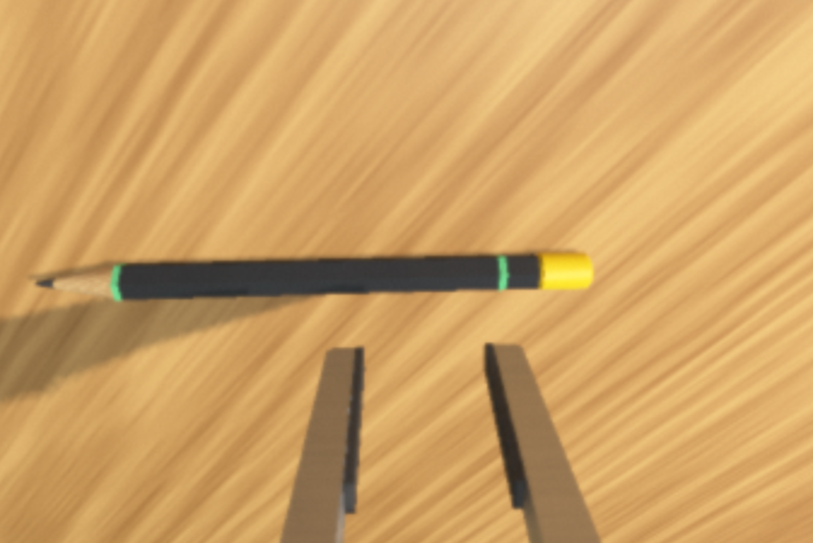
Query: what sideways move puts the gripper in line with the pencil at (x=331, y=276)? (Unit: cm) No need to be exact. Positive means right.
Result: -2
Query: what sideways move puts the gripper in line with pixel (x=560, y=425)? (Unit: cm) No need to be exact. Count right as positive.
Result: 5
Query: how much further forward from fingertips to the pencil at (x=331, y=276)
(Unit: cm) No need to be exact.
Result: 4
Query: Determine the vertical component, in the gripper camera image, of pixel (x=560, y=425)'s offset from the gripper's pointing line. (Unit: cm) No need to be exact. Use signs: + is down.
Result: 8
